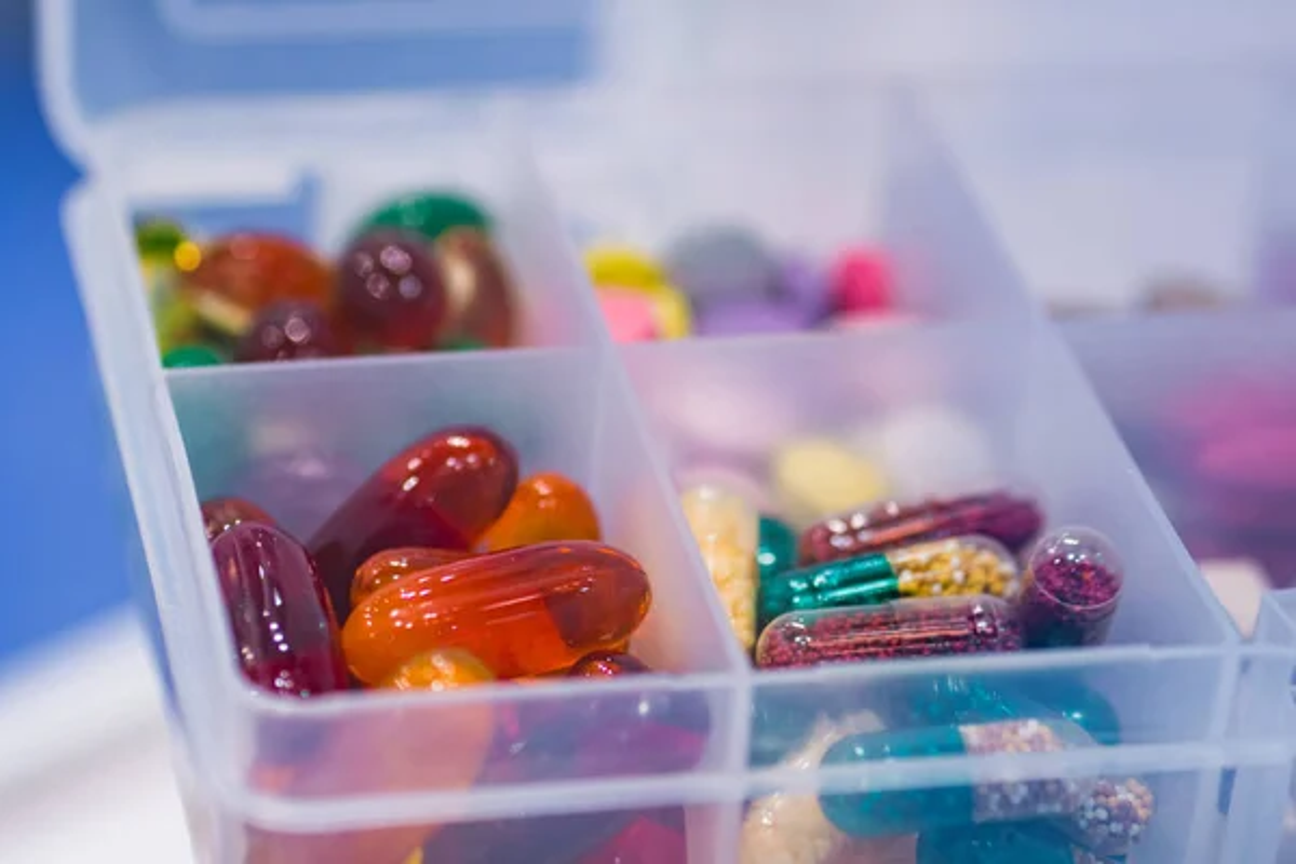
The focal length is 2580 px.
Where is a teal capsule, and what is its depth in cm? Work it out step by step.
Position in the image: (955, 798)
Edges: (819, 798), (1091, 744)
Apparent size = √((1091 - 819)² + (798 - 744)²) = 277 px
Physical size ≈ 2.0 cm
Distance = focal length × physical size / apparent size = 2580 × 2.0 / 277 = 18.6 cm
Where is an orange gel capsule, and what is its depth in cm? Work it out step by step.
Position in the image: (504, 610)
Edges: (342, 636), (649, 588)
Apparent size = √((649 - 342)² + (636 - 588)²) = 311 px
Physical size ≈ 2.4 cm
Distance = focal length × physical size / apparent size = 2580 × 2.4 / 311 = 19.9 cm
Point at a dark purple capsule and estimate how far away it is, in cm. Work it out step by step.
Position in the image: (923, 525)
Edges: (800, 541), (1040, 513)
Apparent size = √((1040 - 800)² + (541 - 513)²) = 242 px
Physical size ≈ 2.0 cm
Distance = focal length × physical size / apparent size = 2580 × 2.0 / 242 = 21.3 cm
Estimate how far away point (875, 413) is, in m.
0.242
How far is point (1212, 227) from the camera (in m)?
0.292
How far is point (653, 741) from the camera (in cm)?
18.2
